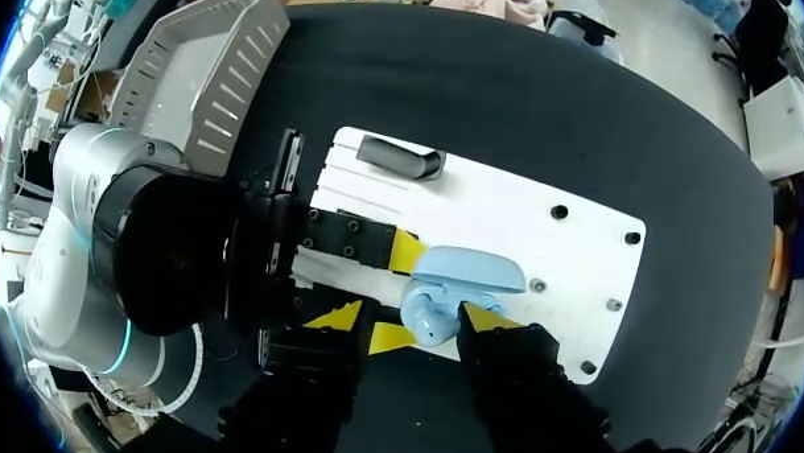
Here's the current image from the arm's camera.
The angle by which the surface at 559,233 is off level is 0°.
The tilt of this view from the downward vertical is 10°.
